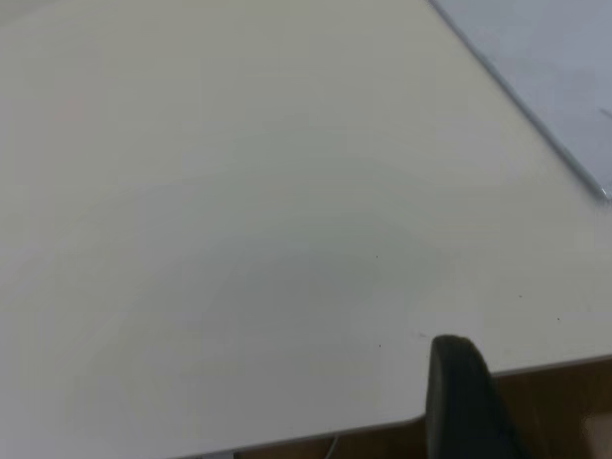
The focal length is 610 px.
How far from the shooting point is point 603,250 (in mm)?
498

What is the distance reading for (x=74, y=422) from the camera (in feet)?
1.499

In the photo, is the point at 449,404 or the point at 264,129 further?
the point at 264,129

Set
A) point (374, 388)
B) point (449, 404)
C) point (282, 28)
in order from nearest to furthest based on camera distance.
point (449, 404) → point (374, 388) → point (282, 28)

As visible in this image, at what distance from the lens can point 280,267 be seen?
0.503 metres

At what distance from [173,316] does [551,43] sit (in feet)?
1.416

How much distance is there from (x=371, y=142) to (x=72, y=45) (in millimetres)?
316

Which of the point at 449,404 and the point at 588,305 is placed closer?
the point at 449,404

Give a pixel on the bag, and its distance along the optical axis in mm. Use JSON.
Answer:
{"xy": [548, 63], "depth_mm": 575}

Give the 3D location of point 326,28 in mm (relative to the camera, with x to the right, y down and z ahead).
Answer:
(20, -201, 613)

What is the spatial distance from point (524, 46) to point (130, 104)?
37.7 centimetres

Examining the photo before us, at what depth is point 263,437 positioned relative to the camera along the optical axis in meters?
0.448

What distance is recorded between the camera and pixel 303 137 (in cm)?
55.7

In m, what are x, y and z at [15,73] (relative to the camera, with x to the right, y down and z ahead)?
(-0.282, -0.152, 0.605)

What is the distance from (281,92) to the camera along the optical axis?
0.581 m

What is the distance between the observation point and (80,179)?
0.548 metres

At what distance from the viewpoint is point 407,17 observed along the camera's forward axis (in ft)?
2.019

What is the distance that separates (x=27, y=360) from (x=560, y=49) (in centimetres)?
54.2
